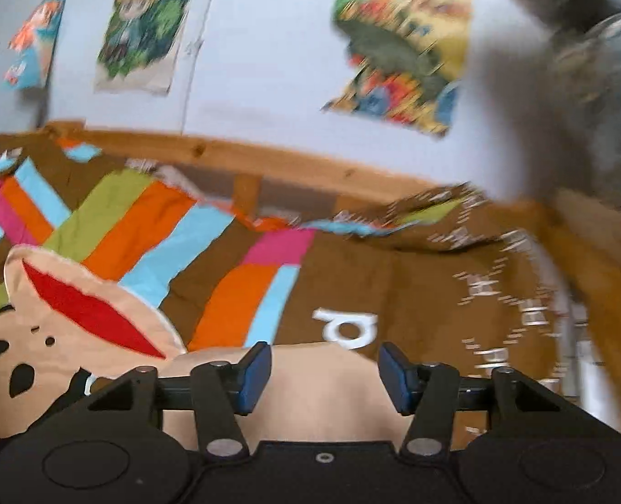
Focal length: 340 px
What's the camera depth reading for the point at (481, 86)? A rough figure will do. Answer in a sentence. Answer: Measured from the camera, the point at (481, 86) is 518 millimetres away.
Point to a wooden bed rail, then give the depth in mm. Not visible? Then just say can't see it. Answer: (275, 158), 576 millimetres
